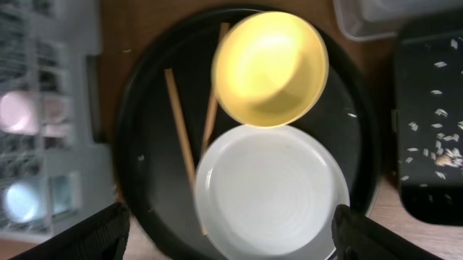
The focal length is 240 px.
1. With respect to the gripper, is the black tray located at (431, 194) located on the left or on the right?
right
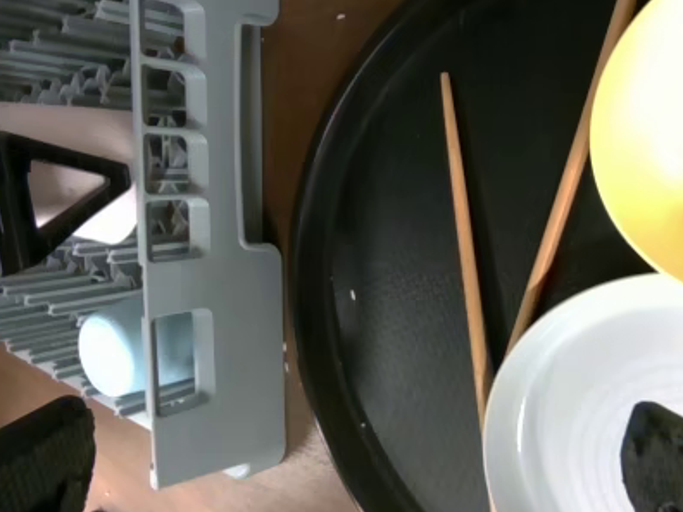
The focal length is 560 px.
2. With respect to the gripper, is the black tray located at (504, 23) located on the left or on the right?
right
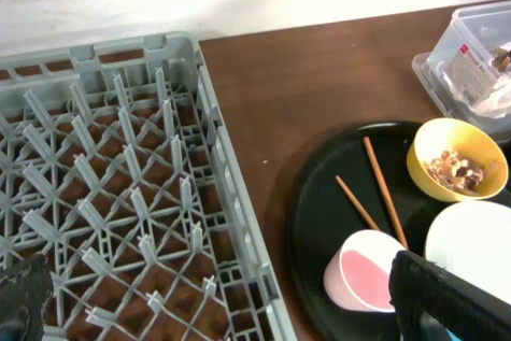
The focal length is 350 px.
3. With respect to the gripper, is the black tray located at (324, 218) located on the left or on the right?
right
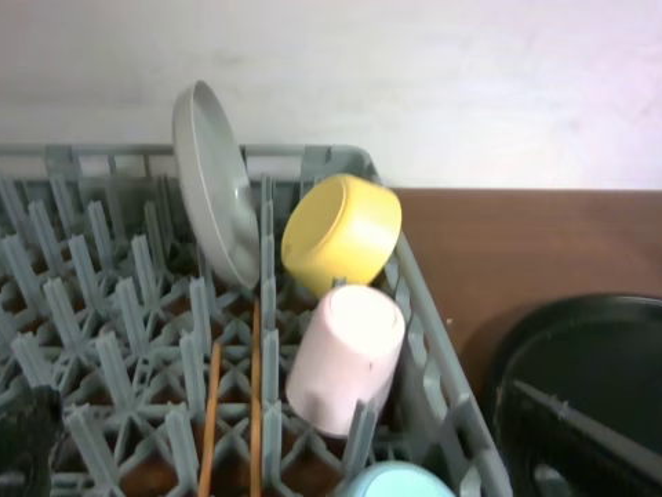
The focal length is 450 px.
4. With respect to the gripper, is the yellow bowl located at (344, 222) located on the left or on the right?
right
